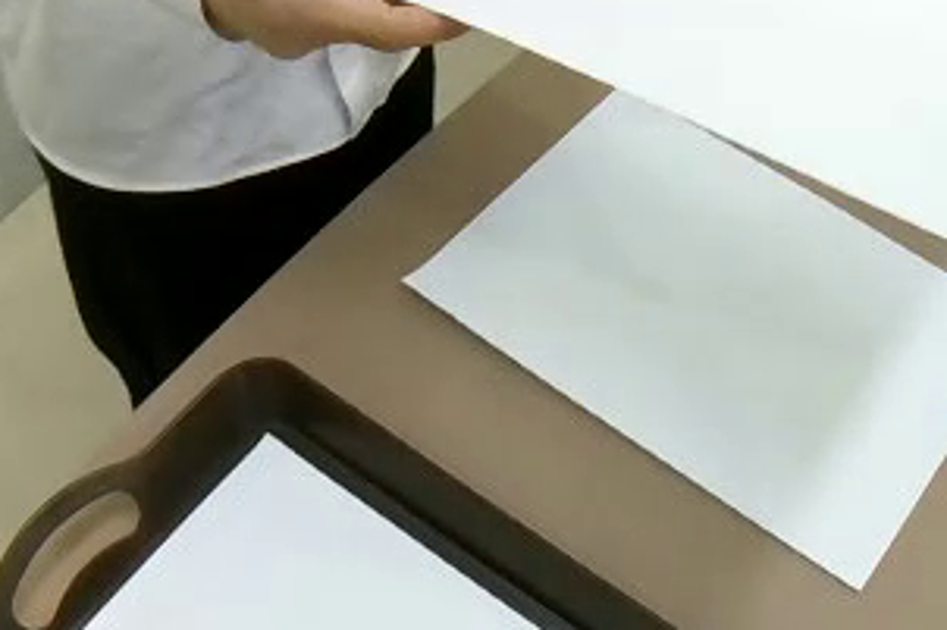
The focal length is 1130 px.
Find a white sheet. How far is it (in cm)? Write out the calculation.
Position in the image: (700, 302)
Edge pixels: (525, 179), (942, 457)
Size in the image = √((942 - 525)² + (457 - 179)²) = 501 px
True size ≈ 29.1 cm
Depth = focal length · true size / size in the image = 1130 · 29.1 / 501 = 65.6 cm
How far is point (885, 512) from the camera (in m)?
0.579
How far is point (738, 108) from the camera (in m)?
0.399
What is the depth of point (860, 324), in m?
0.636
